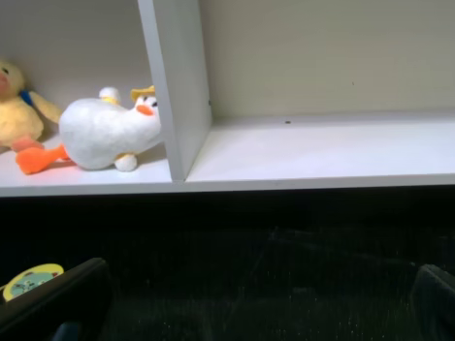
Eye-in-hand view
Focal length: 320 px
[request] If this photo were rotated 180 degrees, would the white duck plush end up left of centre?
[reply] no
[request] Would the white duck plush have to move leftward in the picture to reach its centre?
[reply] no
